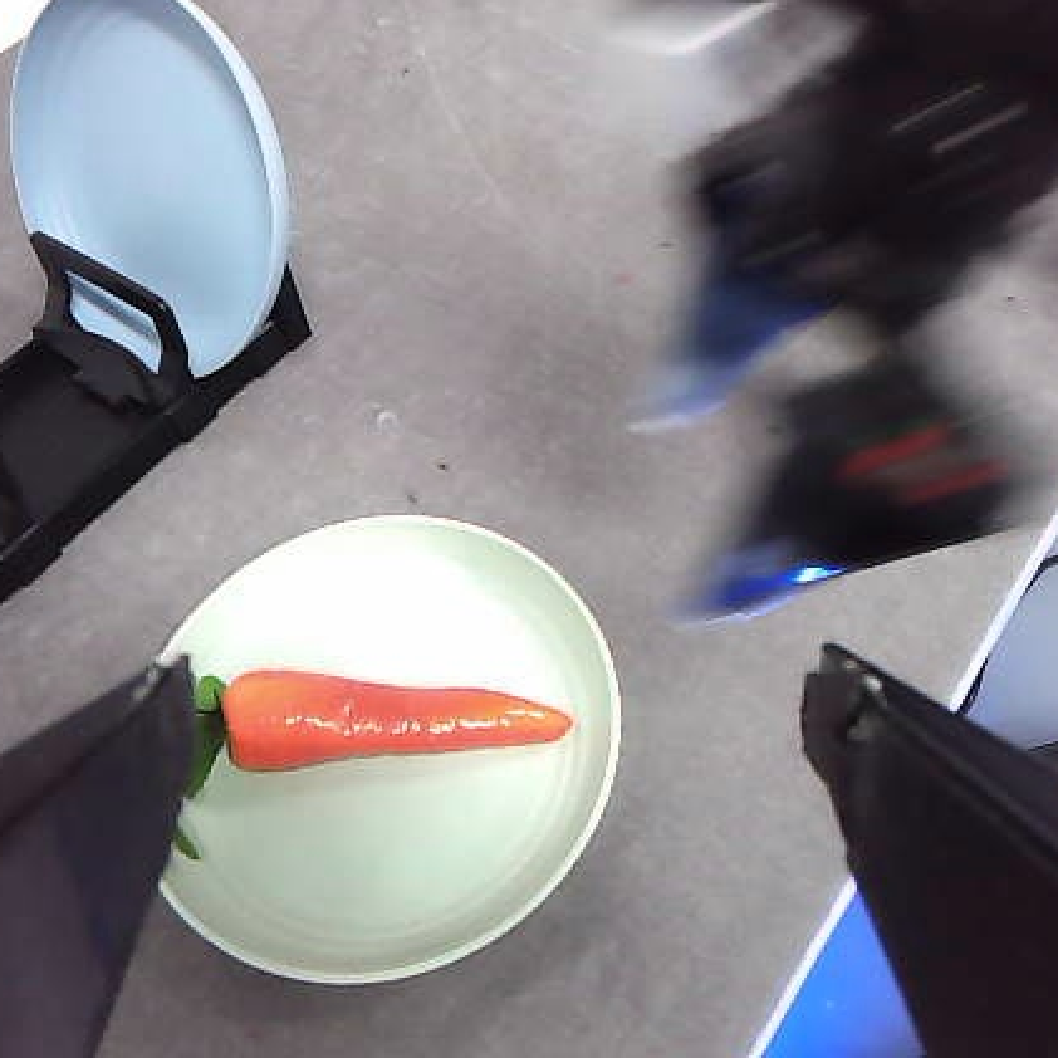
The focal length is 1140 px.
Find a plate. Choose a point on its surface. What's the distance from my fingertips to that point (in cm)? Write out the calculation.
Where the fingertips would meet: at (502, 687), depth: about 13.3 cm
Plate: at (380, 868), depth: about 44.6 cm
Forward = object depth - fingertip depth = 44.6 - 13.3 = 31.3 cm
Right of the fingertips: about -4.8 cm
Down from the fingertips: about 13.4 cm
Distance = sqrt(forward^2 + right^2 + down^2) = sqrt(31.3^2 + (-4.8)^2 + 13.4^2) = 34.4 cm
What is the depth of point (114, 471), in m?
0.572
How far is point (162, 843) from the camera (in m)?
0.118
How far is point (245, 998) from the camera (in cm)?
42.7
